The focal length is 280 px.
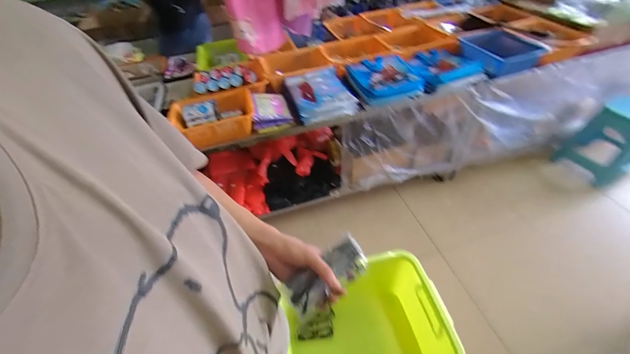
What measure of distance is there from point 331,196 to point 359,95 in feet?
2.12

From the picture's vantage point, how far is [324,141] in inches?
71.21

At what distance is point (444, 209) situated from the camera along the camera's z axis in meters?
1.86

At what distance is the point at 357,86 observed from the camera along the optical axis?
142.6 centimetres

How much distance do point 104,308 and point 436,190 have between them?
6.835 ft

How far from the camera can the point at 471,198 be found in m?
1.90

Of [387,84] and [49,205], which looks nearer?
[49,205]

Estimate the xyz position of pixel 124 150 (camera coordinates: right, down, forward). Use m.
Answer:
(-0.175, -0.024, 0.253)

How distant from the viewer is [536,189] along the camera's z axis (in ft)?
6.07

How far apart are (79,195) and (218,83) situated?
1286 millimetres

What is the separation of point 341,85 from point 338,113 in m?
0.23

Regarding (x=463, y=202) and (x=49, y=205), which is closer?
(x=49, y=205)

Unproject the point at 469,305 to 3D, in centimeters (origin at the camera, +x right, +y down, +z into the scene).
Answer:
(80.1, 66.6, 142.7)

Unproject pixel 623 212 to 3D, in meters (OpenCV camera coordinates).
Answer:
(1.817, 0.209, 1.625)

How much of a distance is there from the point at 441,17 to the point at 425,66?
2.555 feet

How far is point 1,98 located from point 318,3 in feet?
4.55

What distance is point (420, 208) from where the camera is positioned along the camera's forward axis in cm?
190.3

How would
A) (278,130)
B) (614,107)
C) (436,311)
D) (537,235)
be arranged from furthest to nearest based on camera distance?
1. (614,107)
2. (537,235)
3. (278,130)
4. (436,311)

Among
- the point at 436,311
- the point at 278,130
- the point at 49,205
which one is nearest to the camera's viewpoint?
the point at 49,205

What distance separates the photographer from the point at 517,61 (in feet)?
5.00

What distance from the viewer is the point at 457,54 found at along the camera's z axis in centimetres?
166.8

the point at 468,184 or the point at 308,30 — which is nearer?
the point at 308,30

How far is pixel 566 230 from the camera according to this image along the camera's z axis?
5.150 feet
